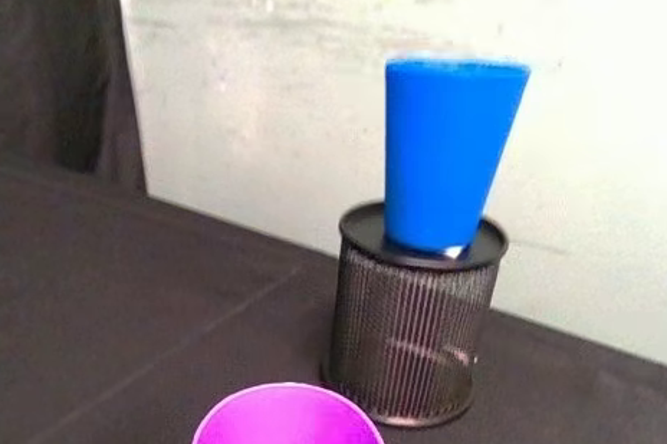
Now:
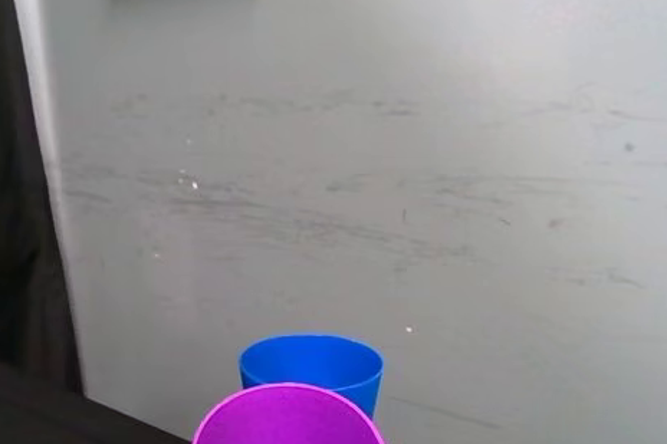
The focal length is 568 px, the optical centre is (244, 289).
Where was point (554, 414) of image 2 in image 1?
[628, 239]
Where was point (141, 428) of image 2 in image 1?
[224, 224]
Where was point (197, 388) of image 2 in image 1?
[258, 224]
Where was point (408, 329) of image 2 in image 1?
hidden
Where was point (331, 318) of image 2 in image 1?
hidden
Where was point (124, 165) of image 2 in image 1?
out of view
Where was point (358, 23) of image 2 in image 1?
out of view
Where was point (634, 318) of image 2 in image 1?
out of view
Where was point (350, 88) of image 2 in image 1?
out of view
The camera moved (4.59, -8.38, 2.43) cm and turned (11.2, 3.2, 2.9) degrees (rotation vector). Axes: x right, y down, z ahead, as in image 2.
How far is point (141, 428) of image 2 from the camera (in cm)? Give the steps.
Same point in image 1: (224, 224)
Lens distortion: small
Without the rotation = (224, 224) rotated by (-11.2, -3.2, -2.9) degrees = (192, 337)
Shift in y = 337 - 428 = -91 px
Pixels from centre = 337 - 289 = 48 px
Depth = (focal length · move down - pixels from centre · move ahead) / shift = (568 · (-8.38) - 48 · 2.43) / (-91) = (-4759.84 - 116.64) / (-91) = -4876.48 / (-91) = 53.6 cm
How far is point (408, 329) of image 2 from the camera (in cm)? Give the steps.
Same point in image 1: hidden, so can't triangulate
Depth by eye ≈ 65.1 cm
